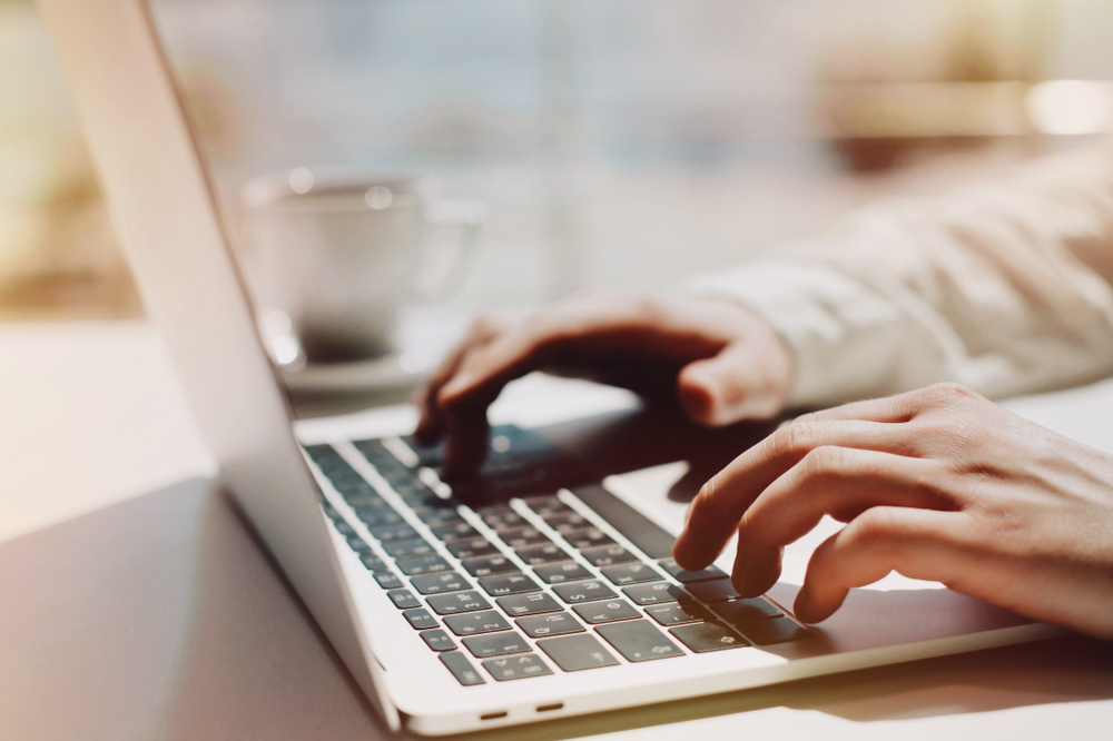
I'd like the distance from the camera to the white ceramic mug at <347, 259>. Tell me briefly.
Somewhere near 583 mm.

I'd like the distance from the camera to the laptop key at <578, 652>. Tell me briefly.
Somewhere near 289 mm.

I'd like the distance from the camera to the laptop keyboard at <532, 564>. Tell me briefly.
Somewhere near 344 mm.

I'd like the distance from the camera to the black keyboard key at <628, 521>. Tell me briefly.
Somewhere near 376 mm.

I'd like the distance from the camera to pixel <886, 373>. Tell me briefly.
Somewhere near 516 mm.

I'd like the distance from the camera to pixel <830, 362>. Tell me briefly.
Somewhere near 505 mm.

Compare the depth of pixel <933, 494> and pixel <376, 349>; which is closer to the camera? Answer in a sentence.
Pixel <933, 494> is nearer.

